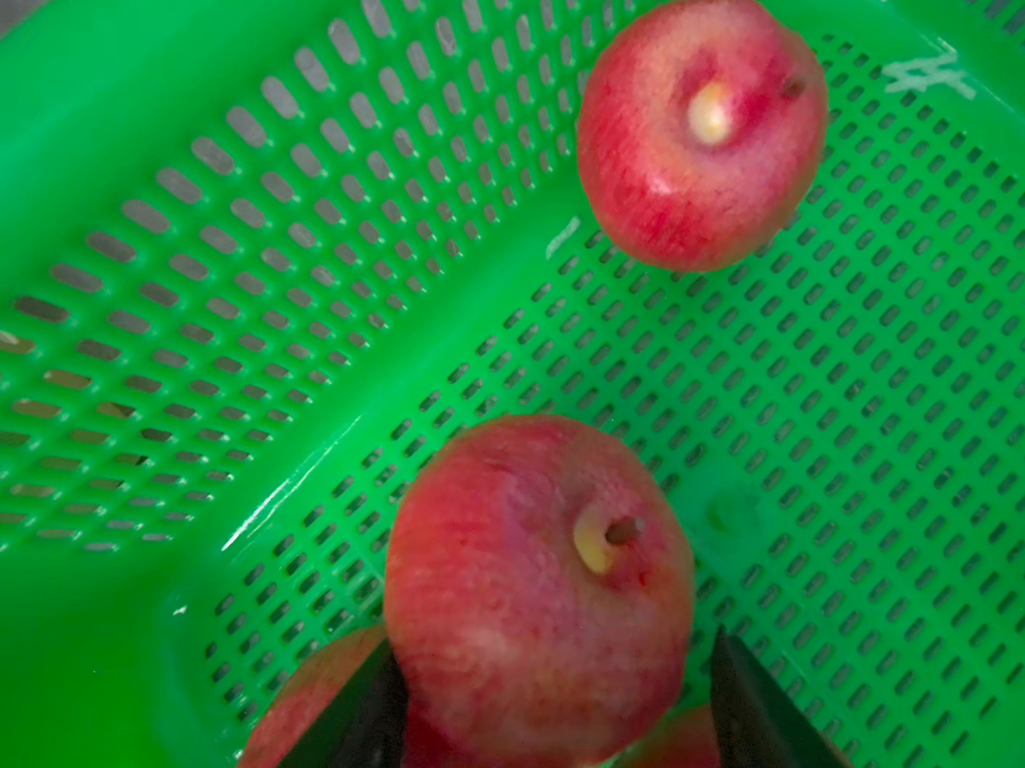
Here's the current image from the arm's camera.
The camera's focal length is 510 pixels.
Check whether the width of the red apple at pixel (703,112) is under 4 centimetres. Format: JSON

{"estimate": false}

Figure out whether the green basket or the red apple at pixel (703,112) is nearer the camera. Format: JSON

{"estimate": "red apple"}

